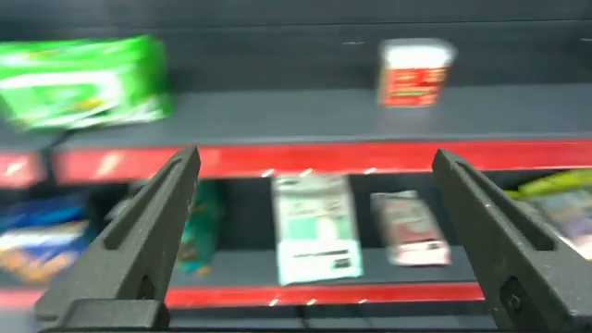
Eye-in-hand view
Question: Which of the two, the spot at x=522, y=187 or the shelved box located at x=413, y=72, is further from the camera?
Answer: The spot at x=522, y=187

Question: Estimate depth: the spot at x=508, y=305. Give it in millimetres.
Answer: Approx. 84 millimetres

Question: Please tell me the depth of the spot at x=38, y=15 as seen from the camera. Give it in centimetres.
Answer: Approx. 62.6 centimetres

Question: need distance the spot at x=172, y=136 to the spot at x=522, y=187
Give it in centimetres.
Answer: Approx. 95.6 centimetres

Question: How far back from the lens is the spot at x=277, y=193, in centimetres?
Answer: Approx. 76.7 centimetres

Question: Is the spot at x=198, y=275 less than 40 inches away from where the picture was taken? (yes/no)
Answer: Yes

